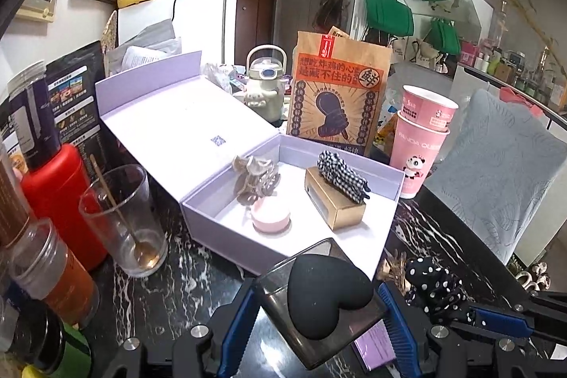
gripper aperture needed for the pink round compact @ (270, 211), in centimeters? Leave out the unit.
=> 4.8
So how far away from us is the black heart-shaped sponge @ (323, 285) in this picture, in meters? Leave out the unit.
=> 0.089
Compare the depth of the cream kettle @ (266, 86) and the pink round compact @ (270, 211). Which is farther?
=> cream kettle
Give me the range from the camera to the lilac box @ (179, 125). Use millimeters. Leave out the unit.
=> 298
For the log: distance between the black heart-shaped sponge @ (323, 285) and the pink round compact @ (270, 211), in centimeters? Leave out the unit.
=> 22.6
